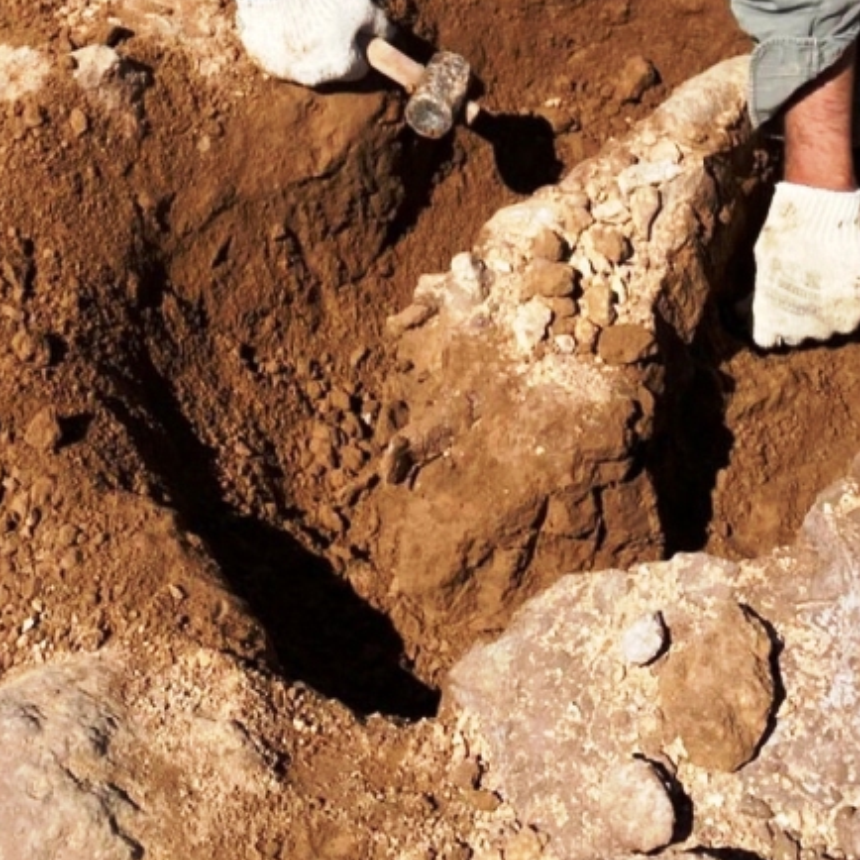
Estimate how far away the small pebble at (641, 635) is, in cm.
203.3
